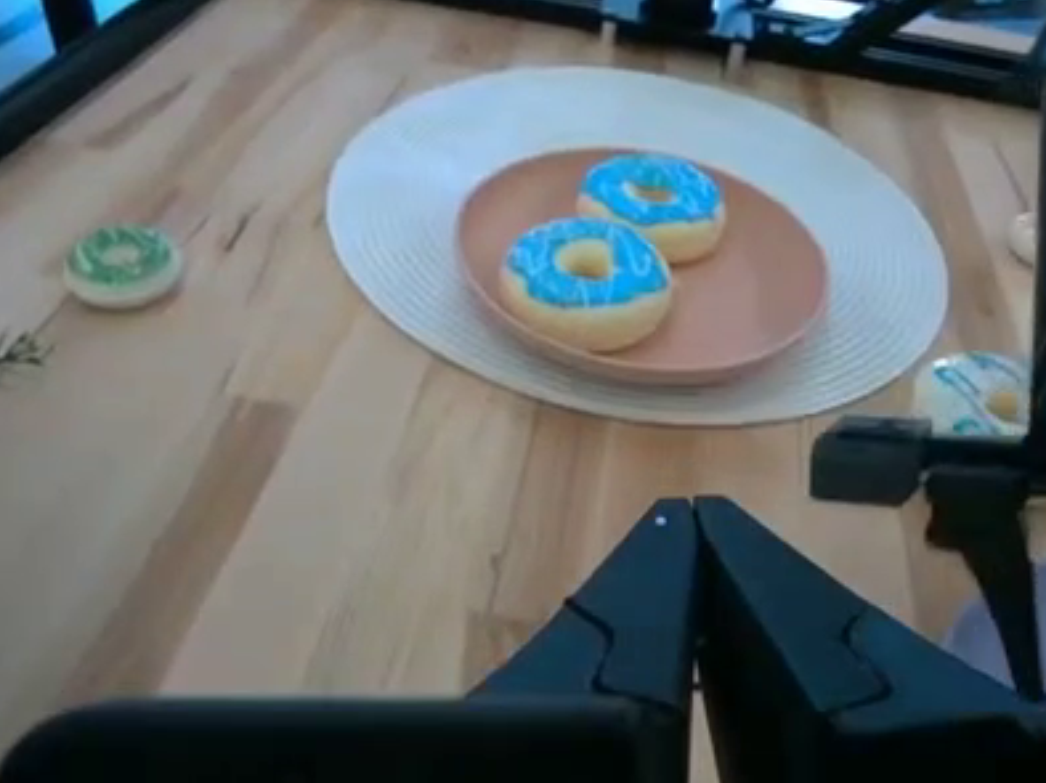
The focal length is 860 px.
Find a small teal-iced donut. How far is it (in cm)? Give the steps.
Location: (651, 192)
Edges: (595, 165), (720, 235)
Span in pixels = √((720 − 595)² + (235 − 165)²) = 143 px
Physical span ≈ 8.1 cm
Depth = focal length × physical span ÷ span in pixels = 860 × 8.1 ÷ 143 = 48.7 cm
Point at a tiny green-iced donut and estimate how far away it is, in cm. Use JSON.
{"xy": [126, 258], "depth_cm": 40.2}
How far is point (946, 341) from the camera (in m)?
0.47
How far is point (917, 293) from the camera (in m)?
0.50
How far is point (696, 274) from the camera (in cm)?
46.5
